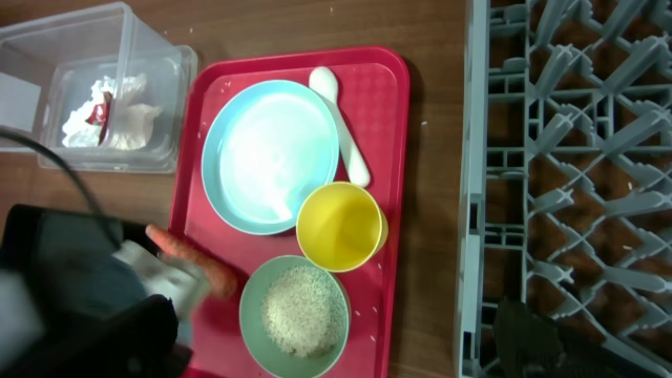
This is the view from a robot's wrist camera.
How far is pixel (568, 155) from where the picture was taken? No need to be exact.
12 in
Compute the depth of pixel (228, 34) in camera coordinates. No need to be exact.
19 in
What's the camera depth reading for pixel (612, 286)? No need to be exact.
11 in
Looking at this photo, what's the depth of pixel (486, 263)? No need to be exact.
12 in
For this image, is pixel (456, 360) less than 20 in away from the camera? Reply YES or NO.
YES
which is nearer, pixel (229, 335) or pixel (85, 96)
Pixel (229, 335)
